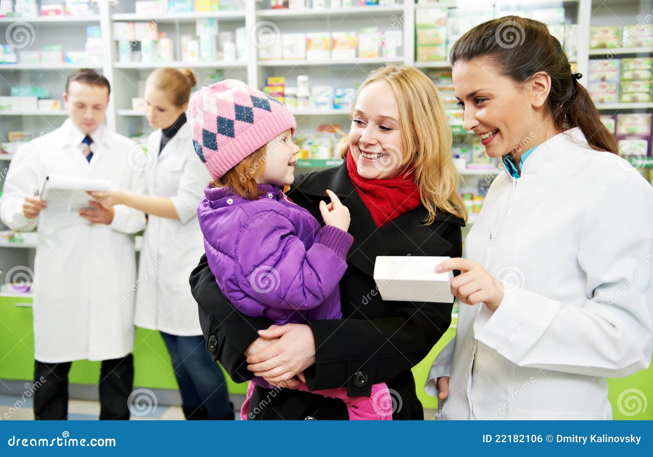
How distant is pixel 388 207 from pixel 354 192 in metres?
0.10

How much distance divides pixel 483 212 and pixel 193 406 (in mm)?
2211

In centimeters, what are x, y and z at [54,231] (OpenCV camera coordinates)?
(-147, 1, 261)

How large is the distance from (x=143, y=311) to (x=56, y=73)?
1.99 meters

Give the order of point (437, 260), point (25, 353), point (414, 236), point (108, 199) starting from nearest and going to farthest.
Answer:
point (437, 260) → point (414, 236) → point (108, 199) → point (25, 353)

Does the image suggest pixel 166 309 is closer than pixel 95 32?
Yes

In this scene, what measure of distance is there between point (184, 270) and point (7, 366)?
1.69 metres

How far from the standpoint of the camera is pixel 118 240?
270cm

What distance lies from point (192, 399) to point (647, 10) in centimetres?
378

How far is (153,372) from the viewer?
3.27 m

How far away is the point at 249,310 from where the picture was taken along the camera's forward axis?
119 cm

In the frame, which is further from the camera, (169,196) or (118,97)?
(118,97)

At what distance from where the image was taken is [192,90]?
353 centimetres

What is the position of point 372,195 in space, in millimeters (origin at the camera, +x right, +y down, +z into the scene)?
(129, -92, 1363)

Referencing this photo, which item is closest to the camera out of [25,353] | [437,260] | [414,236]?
[437,260]

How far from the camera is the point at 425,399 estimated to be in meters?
3.13

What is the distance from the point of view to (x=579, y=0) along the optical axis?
3102mm

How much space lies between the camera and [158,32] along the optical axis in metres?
3.56

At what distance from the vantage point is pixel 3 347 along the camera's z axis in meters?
3.34

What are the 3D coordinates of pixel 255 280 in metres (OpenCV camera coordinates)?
(-0.16, 0.12, 1.11)

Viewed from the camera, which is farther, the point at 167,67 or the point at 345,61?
the point at 345,61

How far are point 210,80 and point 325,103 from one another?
2.91 ft

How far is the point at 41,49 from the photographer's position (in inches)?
138
